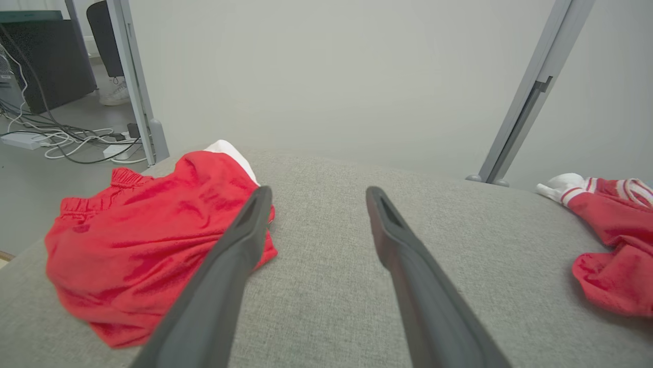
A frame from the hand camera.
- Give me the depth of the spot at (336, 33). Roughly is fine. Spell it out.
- fifty-six centimetres
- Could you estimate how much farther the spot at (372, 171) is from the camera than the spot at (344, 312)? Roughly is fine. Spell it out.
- twenty centimetres
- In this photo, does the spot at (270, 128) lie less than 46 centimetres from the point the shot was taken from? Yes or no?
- no
